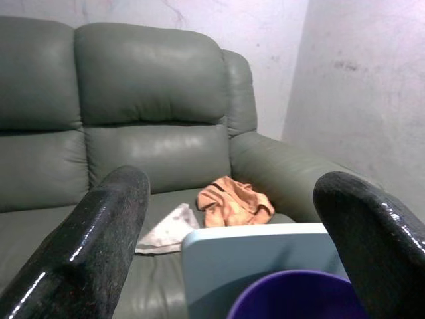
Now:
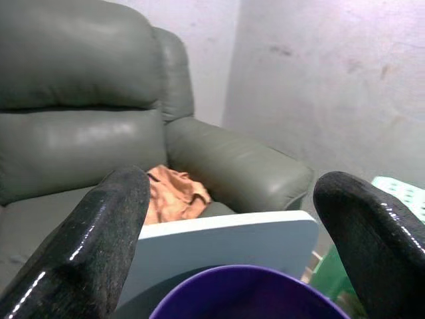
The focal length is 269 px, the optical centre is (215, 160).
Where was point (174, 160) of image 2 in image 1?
[239, 172]
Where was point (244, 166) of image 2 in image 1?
[308, 180]
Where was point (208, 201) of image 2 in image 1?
[272, 212]
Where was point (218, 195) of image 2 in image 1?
[282, 207]
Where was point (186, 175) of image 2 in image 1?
[250, 187]
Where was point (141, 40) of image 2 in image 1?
[212, 62]
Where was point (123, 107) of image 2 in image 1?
[194, 123]
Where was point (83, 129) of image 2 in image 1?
[159, 141]
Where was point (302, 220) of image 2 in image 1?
hidden
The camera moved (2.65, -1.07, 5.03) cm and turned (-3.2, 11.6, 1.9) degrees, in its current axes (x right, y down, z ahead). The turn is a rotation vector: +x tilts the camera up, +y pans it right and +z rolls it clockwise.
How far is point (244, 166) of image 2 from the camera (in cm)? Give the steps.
Match in image 1: (308, 180)
Lens distortion: small
Corrected for the turn = (308, 180) rotated by (3.2, -11.6, -1.9) degrees = (250, 162)
Disparity in x = 250 - 244 = 6 px, too small to triangulate
Depth ~ 80.8 cm
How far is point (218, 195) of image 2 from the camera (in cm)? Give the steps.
Match in image 1: (282, 207)
Lens distortion: small
Corrected for the turn = (282, 207) rotated by (3.2, -11.6, -1.9) degrees = (227, 189)
Disparity in x = 227 - 218 = 9 px, too small to triangulate
Depth ~ 81.5 cm
